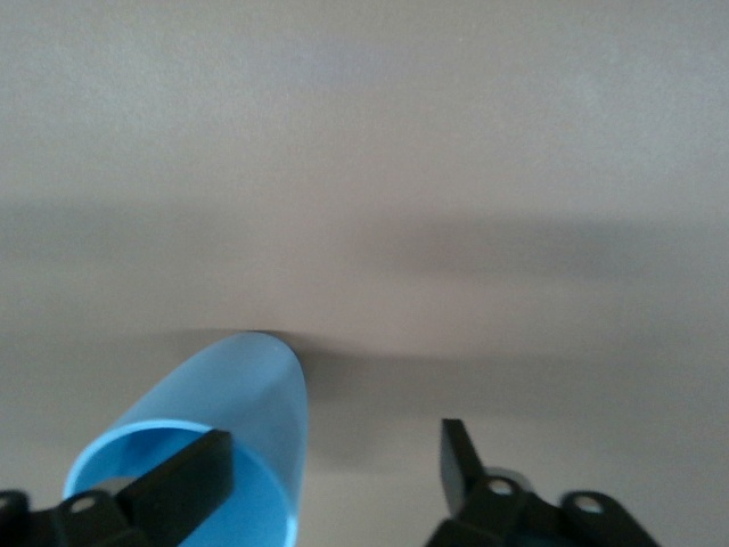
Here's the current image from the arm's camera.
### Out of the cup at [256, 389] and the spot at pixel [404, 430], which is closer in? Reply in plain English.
When the cup at [256, 389] and the spot at pixel [404, 430] are compared by distance to the camera, the closer is the cup at [256, 389].

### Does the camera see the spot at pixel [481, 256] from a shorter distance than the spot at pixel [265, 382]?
No

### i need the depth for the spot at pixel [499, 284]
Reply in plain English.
The depth of the spot at pixel [499, 284] is 0.229 metres.

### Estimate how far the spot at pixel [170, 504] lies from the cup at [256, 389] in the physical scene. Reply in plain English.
The 3D distance between the cup at [256, 389] and the spot at pixel [170, 504] comes to 0.065 metres.

